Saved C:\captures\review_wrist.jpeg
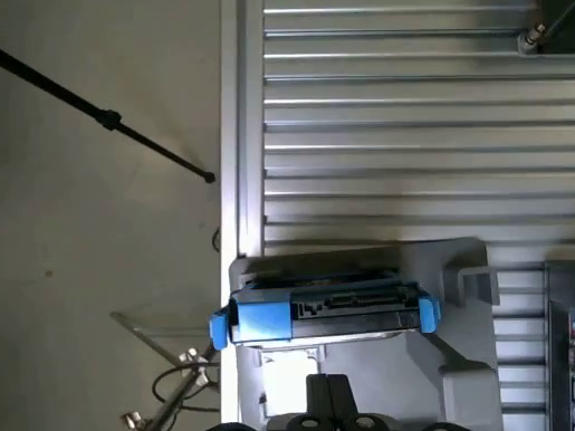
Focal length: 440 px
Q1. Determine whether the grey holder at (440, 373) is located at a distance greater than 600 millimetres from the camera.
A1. No

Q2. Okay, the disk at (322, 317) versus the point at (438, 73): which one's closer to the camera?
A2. The disk at (322, 317)

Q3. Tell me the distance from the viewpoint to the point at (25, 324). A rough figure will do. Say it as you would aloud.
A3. One thousand two hundred forty-eight millimetres

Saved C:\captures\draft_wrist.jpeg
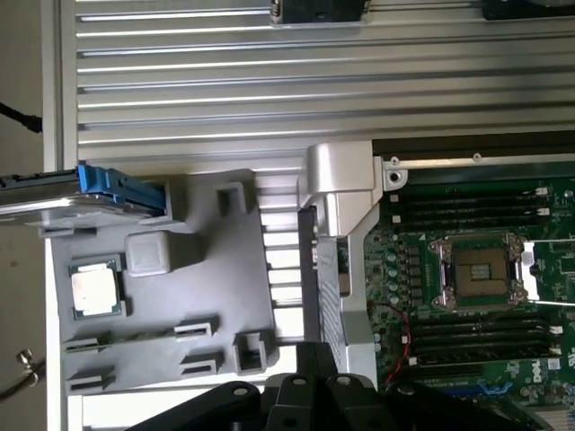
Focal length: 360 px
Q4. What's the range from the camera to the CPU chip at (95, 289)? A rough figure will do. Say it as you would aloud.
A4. Three hundred forty-seven millimetres

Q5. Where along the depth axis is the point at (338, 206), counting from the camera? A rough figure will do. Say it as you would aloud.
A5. Two hundred seven millimetres

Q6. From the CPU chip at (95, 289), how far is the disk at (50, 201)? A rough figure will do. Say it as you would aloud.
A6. One hundred fifty-seven millimetres

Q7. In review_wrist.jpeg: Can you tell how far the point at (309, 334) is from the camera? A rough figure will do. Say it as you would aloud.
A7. Two hundred nineteen millimetres

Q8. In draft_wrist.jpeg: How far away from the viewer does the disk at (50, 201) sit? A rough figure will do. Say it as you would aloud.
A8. Two hundred nineteen millimetres

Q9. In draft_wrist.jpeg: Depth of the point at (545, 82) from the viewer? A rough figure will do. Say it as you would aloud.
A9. Three hundred eighty-nine millimetres

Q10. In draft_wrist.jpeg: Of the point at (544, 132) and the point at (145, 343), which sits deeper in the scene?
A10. The point at (145, 343)

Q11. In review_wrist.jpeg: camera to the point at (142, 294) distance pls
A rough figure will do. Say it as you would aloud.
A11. One thousand two hundred twenty-eight millimetres

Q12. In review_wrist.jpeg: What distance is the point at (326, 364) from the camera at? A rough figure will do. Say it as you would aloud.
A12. Three hundred sixty-four millimetres

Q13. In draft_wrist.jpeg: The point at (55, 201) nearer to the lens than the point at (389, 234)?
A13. Yes

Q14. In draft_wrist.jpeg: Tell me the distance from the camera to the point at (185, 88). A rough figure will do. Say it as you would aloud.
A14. Three hundred eighty-one millimetres

